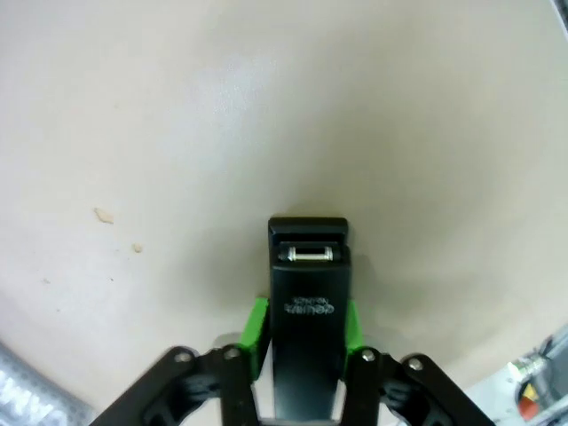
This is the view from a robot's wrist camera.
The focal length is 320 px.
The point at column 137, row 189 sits 12.7 cm from the camera.
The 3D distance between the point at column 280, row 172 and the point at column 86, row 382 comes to 25.8 cm.
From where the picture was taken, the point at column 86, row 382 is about 22.0 cm away.
